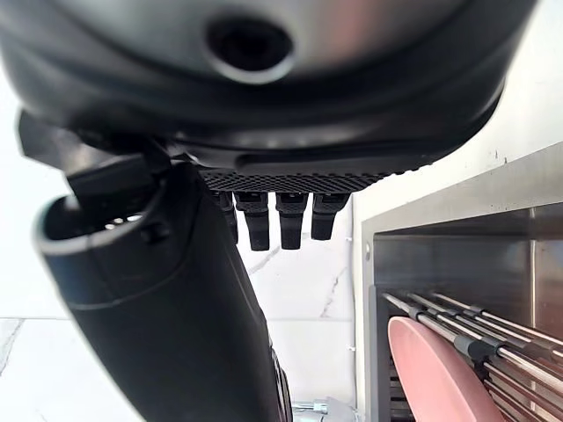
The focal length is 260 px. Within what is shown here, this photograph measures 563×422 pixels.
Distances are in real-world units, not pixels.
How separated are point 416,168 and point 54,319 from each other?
0.72 meters

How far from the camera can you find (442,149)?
6.7 cm

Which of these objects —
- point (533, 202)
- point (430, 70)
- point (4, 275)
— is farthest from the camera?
point (4, 275)

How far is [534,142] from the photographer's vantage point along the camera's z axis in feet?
0.50

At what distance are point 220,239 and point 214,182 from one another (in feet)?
0.09

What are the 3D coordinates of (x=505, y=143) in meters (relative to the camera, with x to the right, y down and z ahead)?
(0.148, -0.051, 0.174)

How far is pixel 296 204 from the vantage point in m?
0.14

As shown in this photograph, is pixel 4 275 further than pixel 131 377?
Yes

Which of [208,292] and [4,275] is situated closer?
[208,292]

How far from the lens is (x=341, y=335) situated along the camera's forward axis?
0.55 meters

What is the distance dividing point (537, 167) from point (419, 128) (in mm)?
102

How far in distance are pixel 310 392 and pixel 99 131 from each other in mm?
648

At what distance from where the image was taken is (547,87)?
0.14 m

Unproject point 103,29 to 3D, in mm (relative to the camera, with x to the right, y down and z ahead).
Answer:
(-28, -30, 41)

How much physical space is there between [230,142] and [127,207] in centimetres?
2.6

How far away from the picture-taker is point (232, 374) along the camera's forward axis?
0.07 meters

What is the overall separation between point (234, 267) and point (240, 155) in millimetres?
29

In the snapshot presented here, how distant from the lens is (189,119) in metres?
0.05

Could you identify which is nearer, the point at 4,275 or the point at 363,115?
the point at 363,115

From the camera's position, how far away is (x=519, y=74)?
0.16 m

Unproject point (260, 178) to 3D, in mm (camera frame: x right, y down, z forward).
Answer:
(-6, -13, 82)

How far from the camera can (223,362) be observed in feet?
0.21

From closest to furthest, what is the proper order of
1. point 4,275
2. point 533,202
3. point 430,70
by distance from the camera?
point 430,70 < point 533,202 < point 4,275
